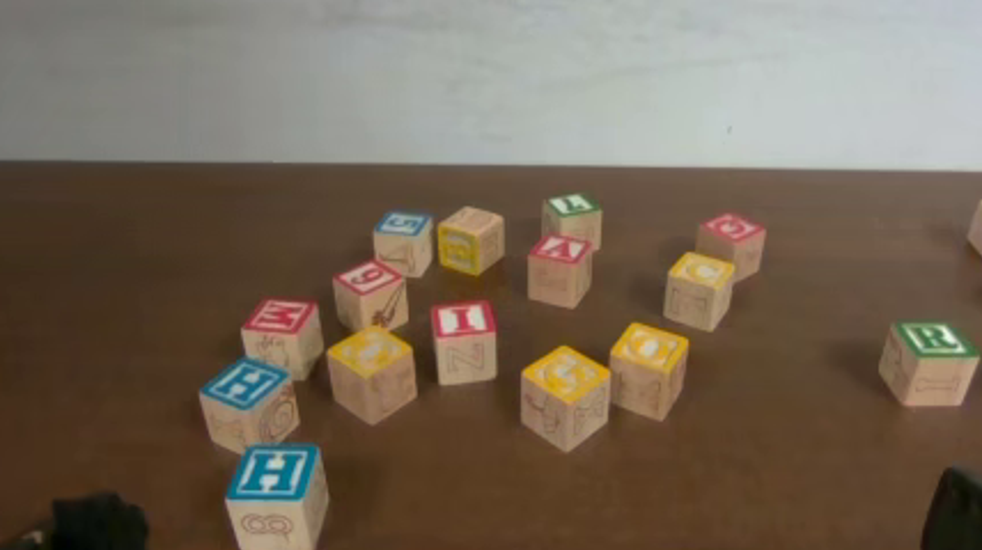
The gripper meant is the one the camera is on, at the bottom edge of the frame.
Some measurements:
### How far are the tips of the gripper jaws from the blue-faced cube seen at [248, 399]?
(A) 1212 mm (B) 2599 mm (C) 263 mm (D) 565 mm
(C)

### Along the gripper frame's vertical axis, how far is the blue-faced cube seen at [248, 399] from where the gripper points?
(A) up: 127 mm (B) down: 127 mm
(B)

